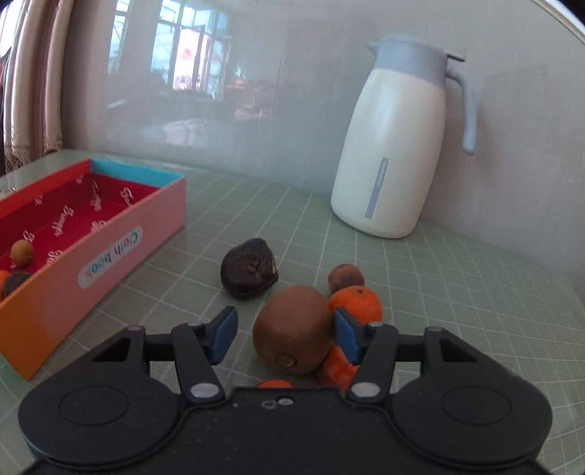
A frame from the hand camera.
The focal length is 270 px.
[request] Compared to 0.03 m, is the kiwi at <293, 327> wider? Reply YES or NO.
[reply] YES
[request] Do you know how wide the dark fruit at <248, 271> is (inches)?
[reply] about 1.8 in
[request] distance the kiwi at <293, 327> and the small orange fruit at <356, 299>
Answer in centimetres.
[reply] about 5.8 cm
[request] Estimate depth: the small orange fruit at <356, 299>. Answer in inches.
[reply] about 7.0 in
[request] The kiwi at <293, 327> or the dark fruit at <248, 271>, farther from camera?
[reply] the dark fruit
